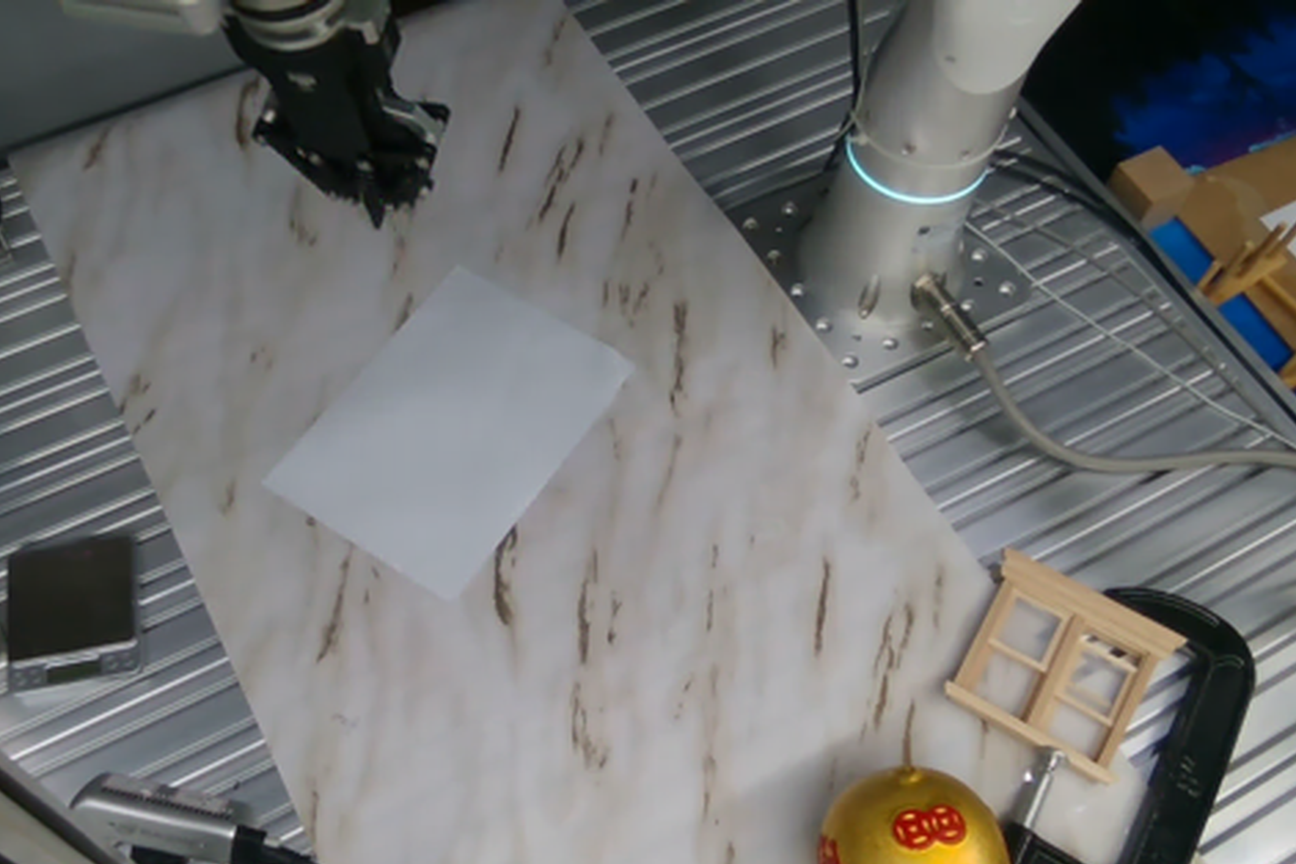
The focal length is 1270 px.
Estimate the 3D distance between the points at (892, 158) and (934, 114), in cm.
6.3
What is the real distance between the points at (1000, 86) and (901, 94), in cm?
7.4
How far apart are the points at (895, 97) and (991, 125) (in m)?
0.081
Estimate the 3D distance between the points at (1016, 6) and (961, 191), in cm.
20.3
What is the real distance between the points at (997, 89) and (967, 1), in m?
0.110
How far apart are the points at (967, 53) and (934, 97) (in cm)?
5.5
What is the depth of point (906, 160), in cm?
104.2
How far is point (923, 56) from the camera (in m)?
0.956
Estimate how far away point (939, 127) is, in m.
1.002
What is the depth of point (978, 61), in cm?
93.6
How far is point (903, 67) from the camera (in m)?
0.980
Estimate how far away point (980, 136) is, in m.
1.016
